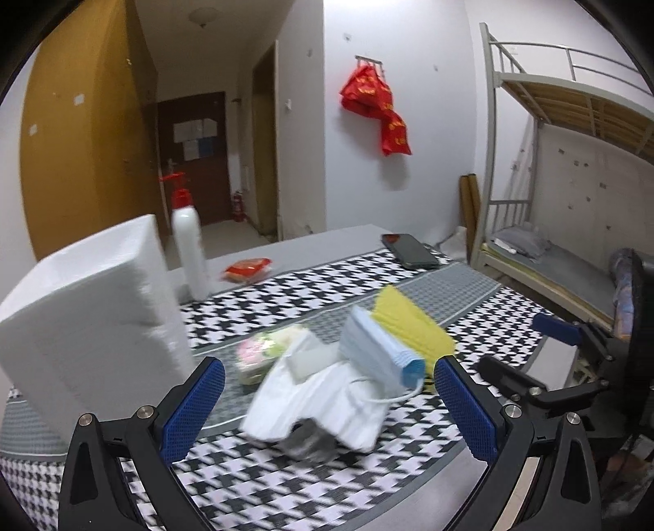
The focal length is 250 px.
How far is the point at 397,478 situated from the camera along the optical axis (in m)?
0.149

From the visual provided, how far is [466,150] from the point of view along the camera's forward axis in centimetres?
178.4

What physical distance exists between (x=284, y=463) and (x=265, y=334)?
0.126 meters

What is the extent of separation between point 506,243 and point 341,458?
5.148 feet

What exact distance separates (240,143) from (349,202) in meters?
2.441

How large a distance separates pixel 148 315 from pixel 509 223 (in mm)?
2046

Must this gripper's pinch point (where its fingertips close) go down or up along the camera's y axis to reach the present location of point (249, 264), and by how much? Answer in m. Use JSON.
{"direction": "up", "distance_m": 0.069}

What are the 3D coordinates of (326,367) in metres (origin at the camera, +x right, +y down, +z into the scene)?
(-0.002, 0.078, 0.229)

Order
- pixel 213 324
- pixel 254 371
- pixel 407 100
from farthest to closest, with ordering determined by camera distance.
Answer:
pixel 407 100
pixel 213 324
pixel 254 371

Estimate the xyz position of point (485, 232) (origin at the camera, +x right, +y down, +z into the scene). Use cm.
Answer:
(98.6, -32.6, 133.7)

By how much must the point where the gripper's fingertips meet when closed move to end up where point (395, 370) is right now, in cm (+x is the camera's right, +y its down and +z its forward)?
(4.6, 2.4, 3.2)

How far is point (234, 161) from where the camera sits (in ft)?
10.691

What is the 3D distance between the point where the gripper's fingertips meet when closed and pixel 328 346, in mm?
123

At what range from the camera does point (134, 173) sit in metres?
1.525

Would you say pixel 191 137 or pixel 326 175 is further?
pixel 191 137

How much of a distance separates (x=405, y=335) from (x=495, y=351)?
5.98 inches

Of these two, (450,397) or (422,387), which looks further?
(422,387)

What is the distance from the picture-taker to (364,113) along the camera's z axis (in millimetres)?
1189

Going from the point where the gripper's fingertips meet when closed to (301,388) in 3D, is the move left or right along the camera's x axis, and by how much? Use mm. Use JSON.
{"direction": "left", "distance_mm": 24}

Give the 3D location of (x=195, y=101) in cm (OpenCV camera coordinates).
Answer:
(-190.0, -261.1, 251.0)

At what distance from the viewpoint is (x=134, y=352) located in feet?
0.435

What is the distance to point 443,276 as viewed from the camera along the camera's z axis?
0.429m

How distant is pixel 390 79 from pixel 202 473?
1877mm

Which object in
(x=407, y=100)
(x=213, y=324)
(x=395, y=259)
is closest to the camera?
(x=213, y=324)

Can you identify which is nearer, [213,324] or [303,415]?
[303,415]

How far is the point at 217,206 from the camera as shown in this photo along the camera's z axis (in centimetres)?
344.5

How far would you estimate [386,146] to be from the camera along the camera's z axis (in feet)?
4.423
